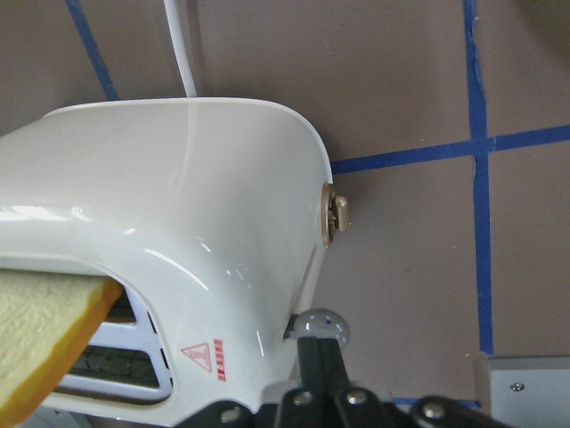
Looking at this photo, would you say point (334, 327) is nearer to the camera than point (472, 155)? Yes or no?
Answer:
Yes
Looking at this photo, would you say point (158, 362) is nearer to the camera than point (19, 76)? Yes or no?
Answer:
Yes
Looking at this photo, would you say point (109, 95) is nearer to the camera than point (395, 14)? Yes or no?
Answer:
No
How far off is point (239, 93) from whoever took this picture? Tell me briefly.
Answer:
Roughly 281 mm.
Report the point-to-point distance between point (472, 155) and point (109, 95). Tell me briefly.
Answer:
Roughly 257 mm.
